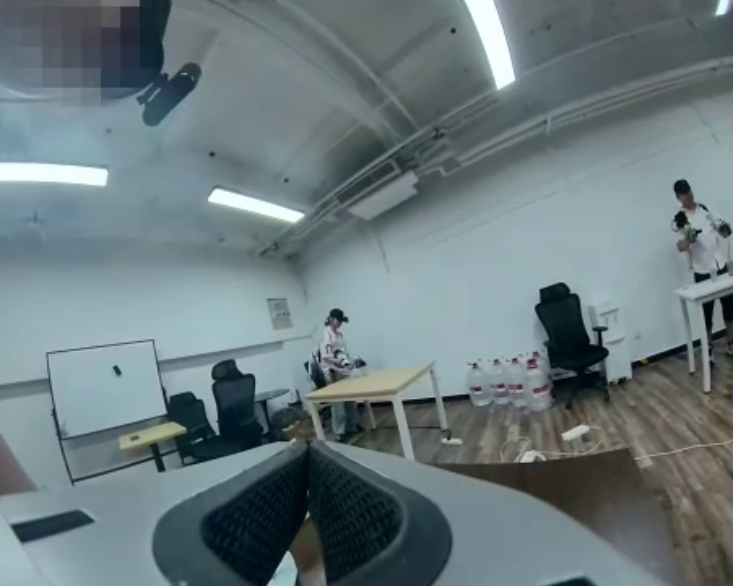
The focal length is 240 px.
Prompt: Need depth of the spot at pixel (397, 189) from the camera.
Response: Around 319.9 centimeters.

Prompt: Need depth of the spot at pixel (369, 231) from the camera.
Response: Around 402.5 centimeters.

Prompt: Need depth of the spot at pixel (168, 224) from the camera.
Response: Around 262.3 centimeters.

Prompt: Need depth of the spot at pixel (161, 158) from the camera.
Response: Around 191.5 centimeters.

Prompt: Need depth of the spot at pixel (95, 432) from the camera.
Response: Around 127.6 centimeters.

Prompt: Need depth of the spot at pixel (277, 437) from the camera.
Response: Around 296.8 centimeters.

